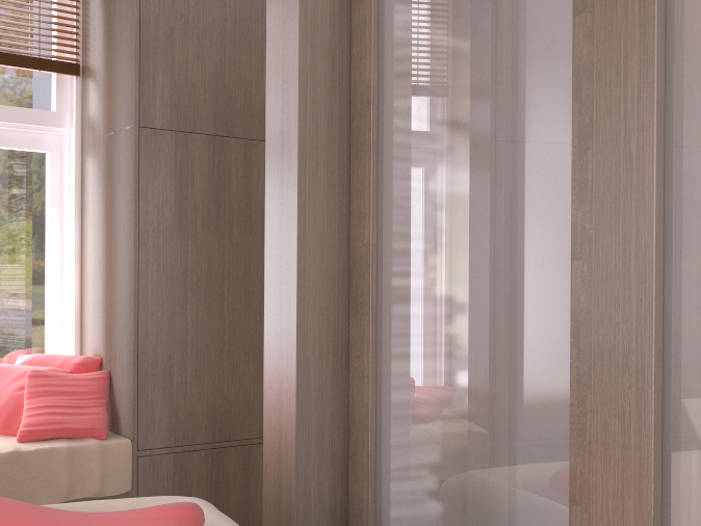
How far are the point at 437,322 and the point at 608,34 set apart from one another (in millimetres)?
597

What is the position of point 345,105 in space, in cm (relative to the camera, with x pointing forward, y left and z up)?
(179, 1, 30)

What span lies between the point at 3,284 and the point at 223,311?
1024mm

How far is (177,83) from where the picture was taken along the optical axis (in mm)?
3875

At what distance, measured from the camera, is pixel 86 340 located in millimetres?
4152

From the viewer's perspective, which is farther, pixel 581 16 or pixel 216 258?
pixel 216 258

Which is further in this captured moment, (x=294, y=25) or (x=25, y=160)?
(x=25, y=160)

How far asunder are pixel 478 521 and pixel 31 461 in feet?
8.43

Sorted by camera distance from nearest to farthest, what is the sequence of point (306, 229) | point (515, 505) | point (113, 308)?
point (515, 505) < point (306, 229) < point (113, 308)

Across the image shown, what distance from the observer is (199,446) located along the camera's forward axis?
12.8ft

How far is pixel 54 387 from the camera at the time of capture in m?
3.78

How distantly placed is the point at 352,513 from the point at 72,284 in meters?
2.81

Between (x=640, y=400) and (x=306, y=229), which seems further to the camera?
(x=306, y=229)

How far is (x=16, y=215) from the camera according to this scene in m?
4.18

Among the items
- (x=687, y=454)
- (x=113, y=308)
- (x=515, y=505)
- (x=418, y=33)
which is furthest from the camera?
(x=113, y=308)

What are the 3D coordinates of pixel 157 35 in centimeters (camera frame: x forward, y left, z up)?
(383, 79, 93)

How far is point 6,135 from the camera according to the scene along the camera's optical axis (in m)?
4.15

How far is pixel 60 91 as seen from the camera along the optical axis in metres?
4.23

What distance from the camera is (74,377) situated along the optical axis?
12.6 ft

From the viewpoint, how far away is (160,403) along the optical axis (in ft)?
12.5

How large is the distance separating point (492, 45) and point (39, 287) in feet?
11.0

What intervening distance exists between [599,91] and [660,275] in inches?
8.8

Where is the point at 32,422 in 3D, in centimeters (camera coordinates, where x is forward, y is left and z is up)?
(364, 126, -63)
